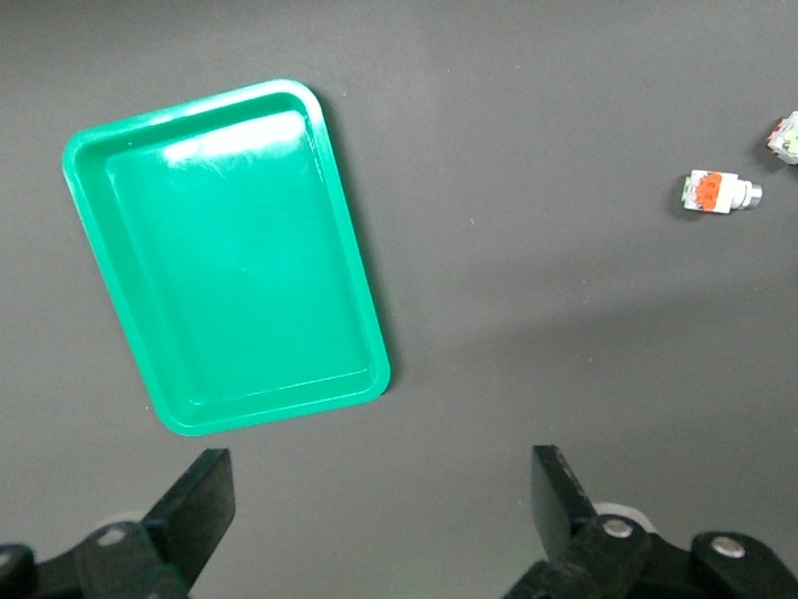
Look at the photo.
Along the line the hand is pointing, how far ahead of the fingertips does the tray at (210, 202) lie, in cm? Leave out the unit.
37.4
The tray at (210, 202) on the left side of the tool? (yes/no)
yes
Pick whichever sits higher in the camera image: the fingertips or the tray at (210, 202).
the tray at (210, 202)
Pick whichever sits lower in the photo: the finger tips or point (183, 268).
the finger tips
